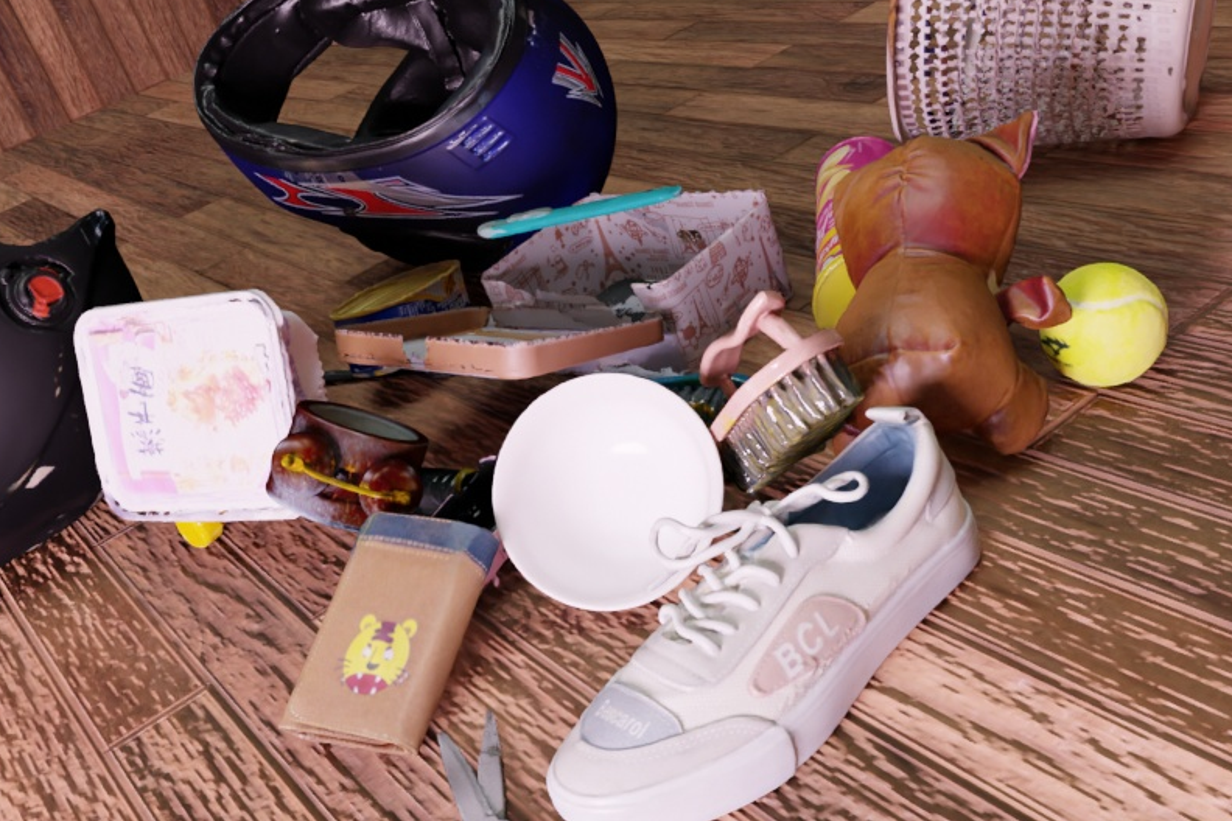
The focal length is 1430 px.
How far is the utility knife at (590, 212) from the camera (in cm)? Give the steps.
Edge pixels: (477, 234), (681, 187)
Real size parallel to the image plane ≈ 14.3 cm
Size in pixels = √((681 − 477)² + (234 − 187)²) = 209 px
Depth = focal length × real size / size in pixels = 1430 × 14.3 / 209 = 97.8 cm
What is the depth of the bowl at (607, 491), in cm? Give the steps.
Edge pixels: (607, 372), (607, 612)
Real size parallel to the image plane ≈ 12.3 cm
Size in pixels = 612 − 372 = 240 px
Depth = focal length × real size / size in pixels = 1430 × 12.3 / 240 = 73.3 cm
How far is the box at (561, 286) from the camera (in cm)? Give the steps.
Edge pixels: (339, 357), (779, 245)
Real size parallel to the image plane ≈ 29.6 cm
Size in pixels = √((779 − 339)² + (357 − 245)²) = 454 px
Depth = focal length × real size / size in pixels = 1430 × 29.6 / 454 = 93.2 cm
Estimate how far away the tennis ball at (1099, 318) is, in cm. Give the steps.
Edge pixels: (1038, 333), (1168, 333)
Real size parallel to the image plane ≈ 6.8 cm
Size in pixels = 1168 − 1038 = 130 px
Depth = focal length × real size / size in pixels = 1430 × 6.8 / 130 = 74.8 cm
